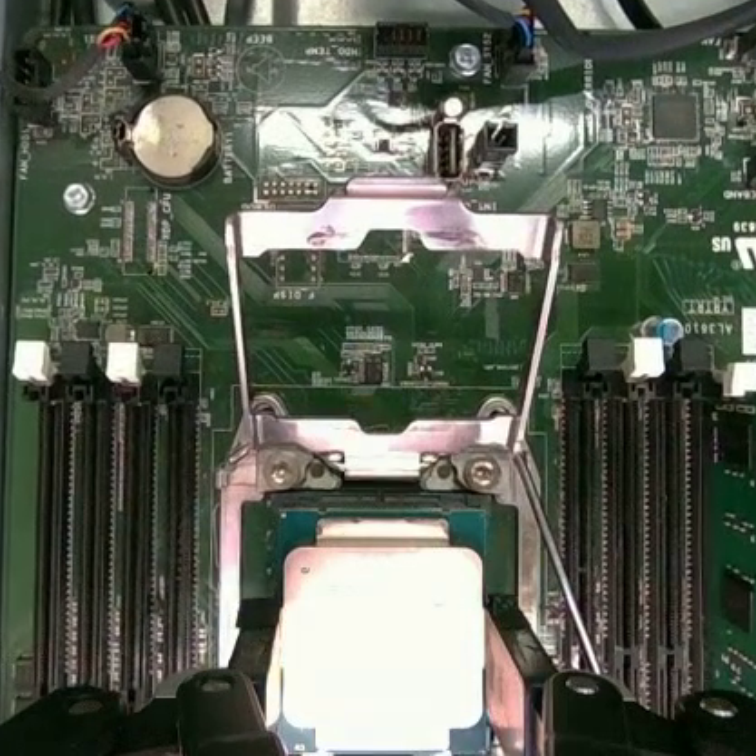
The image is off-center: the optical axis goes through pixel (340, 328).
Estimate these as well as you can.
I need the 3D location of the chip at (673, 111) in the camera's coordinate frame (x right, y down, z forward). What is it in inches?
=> 3.2, -2.1, 6.9
